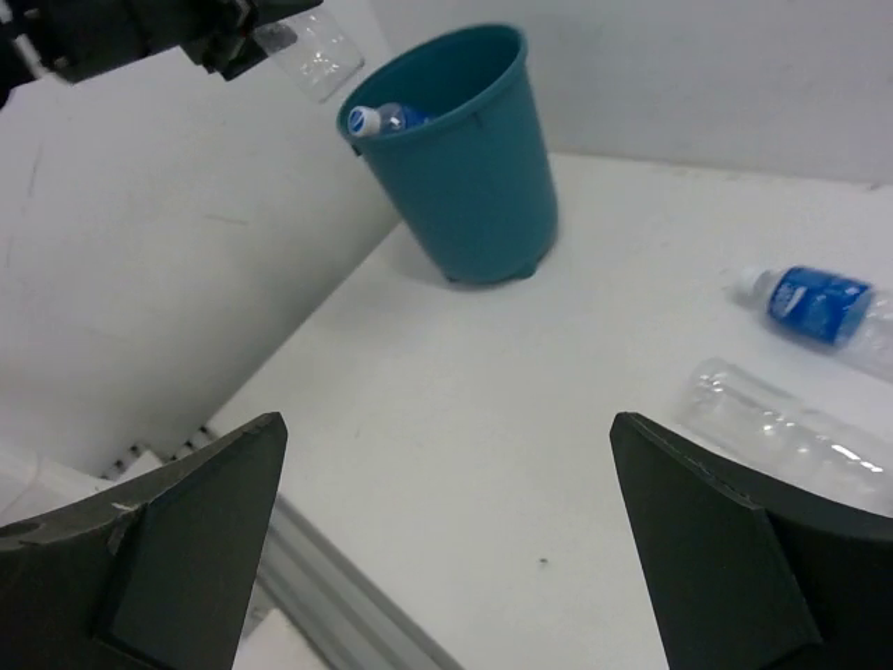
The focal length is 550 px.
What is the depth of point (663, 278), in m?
0.667
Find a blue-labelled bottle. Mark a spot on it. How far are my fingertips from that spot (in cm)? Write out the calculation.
Where the fingertips would meet: pixel (446, 425), depth ≈ 14.9 cm
Blue-labelled bottle: pixel (829, 307), depth ≈ 49.9 cm
Ahead = object depth - fingertip depth = 49.9 - 14.9 = 35.0 cm
Right of the fingertips ≈ 34.7 cm
Down from the fingertips ≈ -5.2 cm
Total distance = √(ahead² + right² + down²) = √(35.0² + 34.7² + (-5.2)²) = 49.6 cm
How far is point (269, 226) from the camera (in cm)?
92.7
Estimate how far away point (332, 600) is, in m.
0.561
